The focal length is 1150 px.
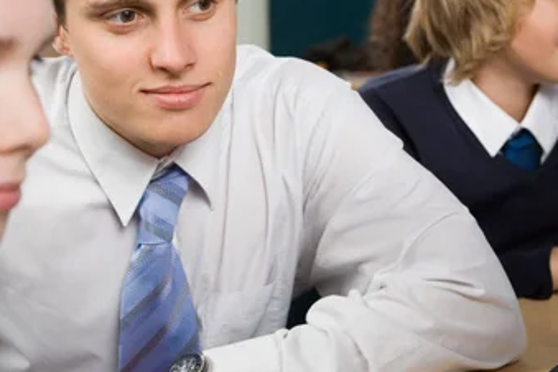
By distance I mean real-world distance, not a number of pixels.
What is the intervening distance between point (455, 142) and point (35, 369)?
747mm

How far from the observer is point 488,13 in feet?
5.85

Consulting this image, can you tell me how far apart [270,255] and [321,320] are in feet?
0.64

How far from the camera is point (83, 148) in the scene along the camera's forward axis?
4.21ft

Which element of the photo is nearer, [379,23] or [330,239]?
[330,239]

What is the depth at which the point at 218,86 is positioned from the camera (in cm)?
119

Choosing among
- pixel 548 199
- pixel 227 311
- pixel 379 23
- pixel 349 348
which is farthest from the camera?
pixel 379 23

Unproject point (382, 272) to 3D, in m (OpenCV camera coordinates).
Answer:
(0.11, 0.09, 1.25)

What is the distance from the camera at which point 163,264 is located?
123 cm

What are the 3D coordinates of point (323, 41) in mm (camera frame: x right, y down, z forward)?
(204, -661, 5257)

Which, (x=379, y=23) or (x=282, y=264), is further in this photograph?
(x=379, y=23)

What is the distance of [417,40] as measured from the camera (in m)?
1.99

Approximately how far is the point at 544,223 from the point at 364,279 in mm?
569

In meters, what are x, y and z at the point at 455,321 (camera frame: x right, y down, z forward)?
(0.18, 0.14, 1.16)

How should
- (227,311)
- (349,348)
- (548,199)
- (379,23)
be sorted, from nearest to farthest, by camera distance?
(349,348) → (227,311) → (548,199) → (379,23)

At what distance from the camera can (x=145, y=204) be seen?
4.16ft

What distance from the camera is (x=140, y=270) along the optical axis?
4.03 feet

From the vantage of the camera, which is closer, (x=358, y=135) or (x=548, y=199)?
(x=358, y=135)

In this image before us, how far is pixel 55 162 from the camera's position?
1290mm

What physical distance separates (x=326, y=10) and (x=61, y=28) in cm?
426

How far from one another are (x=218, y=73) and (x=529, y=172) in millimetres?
710

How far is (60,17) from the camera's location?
1215 mm

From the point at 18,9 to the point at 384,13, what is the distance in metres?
2.27
